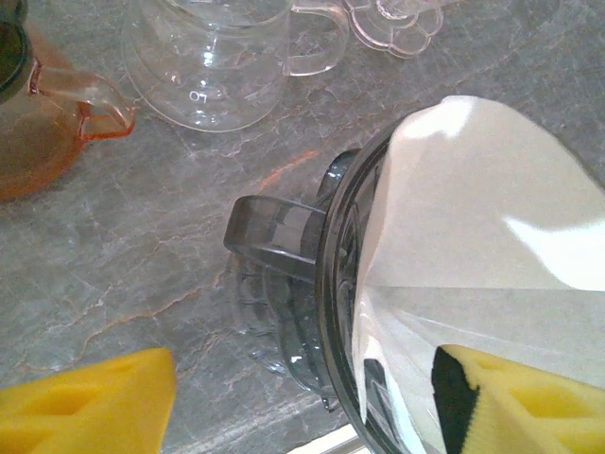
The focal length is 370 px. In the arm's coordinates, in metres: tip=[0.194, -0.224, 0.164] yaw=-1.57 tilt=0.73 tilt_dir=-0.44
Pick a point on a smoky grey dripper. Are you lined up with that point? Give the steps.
Smoky grey dripper: pixel (280, 232)
Where the gripper would land, going straight down: (219, 327)
Offset right in the picture: about -0.007 m, after correcting for the viewing angle (in raw pixels, the point is right of the landing spot)
Offset up in the picture: about 0.033 m
Picture right, in the arm's axes = (cos(yaw), sin(yaw)) = (cos(-1.57), sin(-1.57)) = (0.001, -1.000)
Picture up, in the arm's axes = (-sin(yaw), cos(yaw)) = (1.000, 0.001)
Move = offset right * picture right + offset up * picture up = -0.007 * (0.001, -1.000) + 0.033 * (1.000, 0.001) = (0.033, 0.007) m
Target = tip + move = (0.194, -0.224) + (0.033, 0.007) = (0.227, -0.217) m
Distance to move = sqrt(0.033^2 + 0.007^2) = 0.034 m
Lined up (within 0.02 m)? 0.034 >= 0.02, so no
